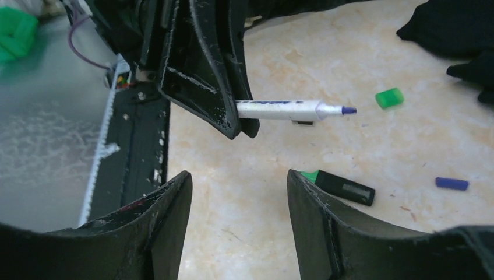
Could you estimate how far the green cap seen at [390, 98] is from the fingertips of the gripper? -> I estimate 322 mm.
In the left-right direction, how far is the small purple pen cap seen at [447, 183] from the fingers? -> Roughly 248 mm right for the small purple pen cap seen at [447, 183].
Please say if the white pen is on the left or right of the tool. -> right
How far ahead of the fingertips, along the approach axis, is the white pen? -> Approximately 26 mm.
